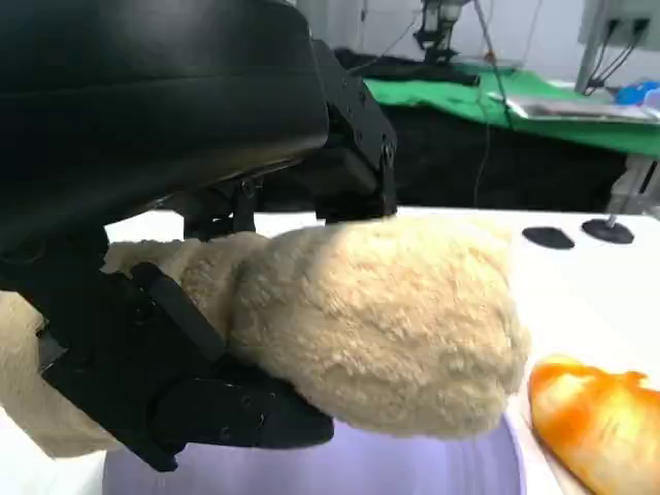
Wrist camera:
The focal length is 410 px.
Give me the range from the camera to the spot at x=566, y=77. Use cm. Tell me briefly.
Somewhere near 171.2 cm.
What's the range from the camera to the spot at x=397, y=37? Use cm. Answer in a sentence.
That's 176.5 cm.
Does the spot at x=528, y=400 lie beyond 13 cm of the camera?
yes
Could you estimate how far the spot at x=619, y=436 is from the camera? Use cm. Answer in a sentence.
Its depth is about 19.0 cm.
Which one is more in the foreground, the spot at x=596, y=92 or the spot at x=235, y=470? Answer in a sentence.
The spot at x=235, y=470 is closest.
Tell me the distance from the viewpoint to the spot at x=88, y=470. Use cm. Tell me briefly.
Depth: 19.7 cm.
How long would a straight line from the spot at x=566, y=77 to the spot at x=596, y=92 be? Use cm. Tell me briefly.
Roughly 55.4 cm in a straight line.
